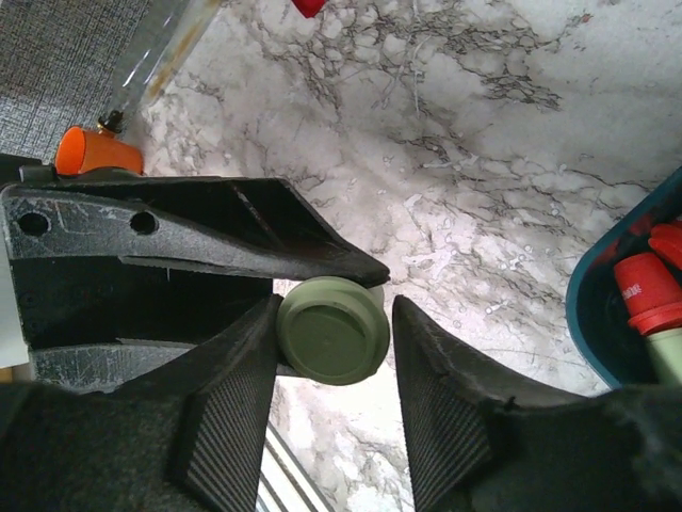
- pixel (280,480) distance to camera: 41.1 centimetres.
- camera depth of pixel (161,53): 61.1 centimetres.
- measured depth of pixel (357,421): 37.3 centimetres.
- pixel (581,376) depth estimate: 28.4 centimetres.
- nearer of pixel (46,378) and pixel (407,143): Pixel (46,378).
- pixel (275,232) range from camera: 15.4 centimetres.
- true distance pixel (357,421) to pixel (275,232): 27.1 centimetres.
